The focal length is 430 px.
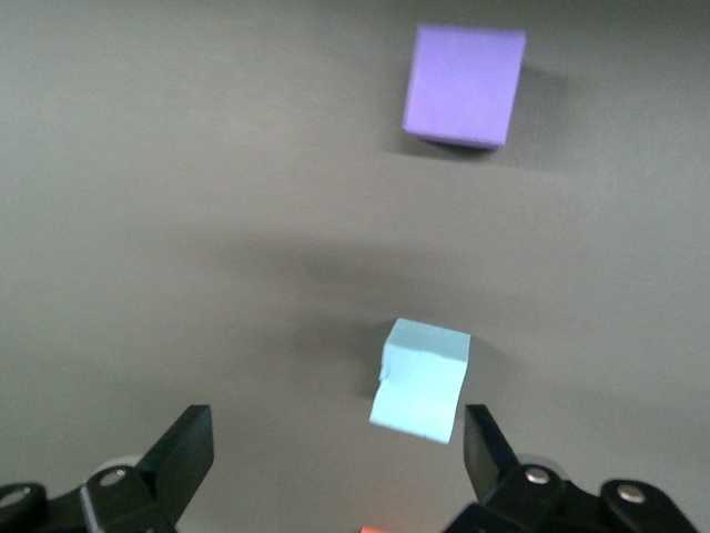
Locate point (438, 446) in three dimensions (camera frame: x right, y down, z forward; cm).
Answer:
(6.9, 15.3, 36.7)

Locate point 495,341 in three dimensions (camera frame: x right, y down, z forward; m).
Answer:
(0.108, 0.058, 0.337)

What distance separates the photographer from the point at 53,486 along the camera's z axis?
0.501 meters

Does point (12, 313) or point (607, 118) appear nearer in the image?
point (607, 118)

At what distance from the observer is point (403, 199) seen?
0.332 meters

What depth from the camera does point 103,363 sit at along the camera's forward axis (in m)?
0.443

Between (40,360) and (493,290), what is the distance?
0.479 metres

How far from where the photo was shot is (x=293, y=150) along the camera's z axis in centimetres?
34.7

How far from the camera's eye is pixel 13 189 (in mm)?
427

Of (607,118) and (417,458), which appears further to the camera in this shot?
(417,458)

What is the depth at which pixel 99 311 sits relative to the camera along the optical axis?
0.431 metres

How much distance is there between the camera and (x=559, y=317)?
32.1cm

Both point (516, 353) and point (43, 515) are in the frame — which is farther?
point (516, 353)

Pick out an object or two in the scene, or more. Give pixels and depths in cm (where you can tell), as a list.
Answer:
- purple block [464,88]: 25.3 cm
- orange block [382,529]
- blue block [421,381]: 29.6 cm

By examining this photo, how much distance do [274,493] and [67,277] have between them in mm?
302

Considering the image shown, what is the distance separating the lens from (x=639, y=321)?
0.307 m

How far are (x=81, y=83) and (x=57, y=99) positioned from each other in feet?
0.105

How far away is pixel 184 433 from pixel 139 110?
0.339 meters
